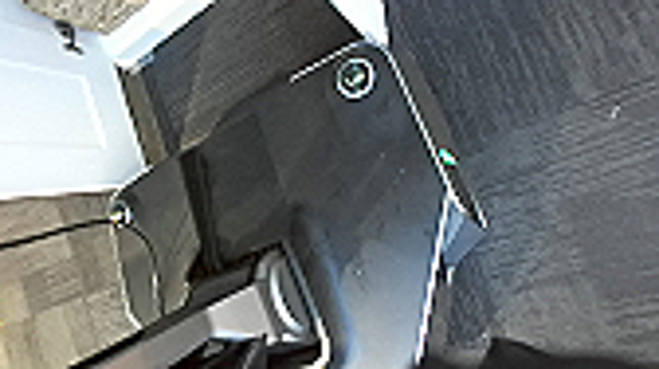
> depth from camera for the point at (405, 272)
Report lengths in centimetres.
The depth is 44.4 cm.
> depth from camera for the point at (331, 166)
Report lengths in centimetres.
The depth is 49.8 cm.
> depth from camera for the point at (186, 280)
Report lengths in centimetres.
The depth is 61.2 cm.
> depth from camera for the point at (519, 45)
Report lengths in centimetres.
The depth is 63.3 cm.
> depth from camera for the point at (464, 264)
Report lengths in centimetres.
The depth is 70.7 cm.
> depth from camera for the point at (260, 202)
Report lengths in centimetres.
The depth is 58.3 cm.
